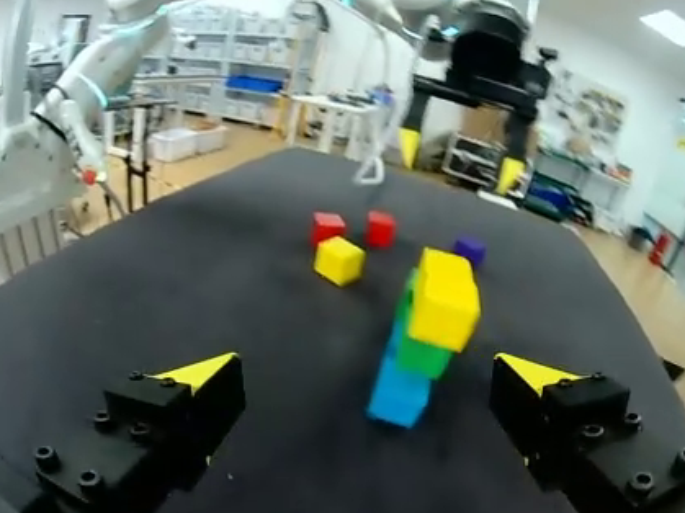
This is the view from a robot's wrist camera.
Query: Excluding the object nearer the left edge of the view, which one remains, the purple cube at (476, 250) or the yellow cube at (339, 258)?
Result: the purple cube
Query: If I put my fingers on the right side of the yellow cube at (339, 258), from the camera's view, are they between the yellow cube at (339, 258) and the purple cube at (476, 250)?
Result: yes
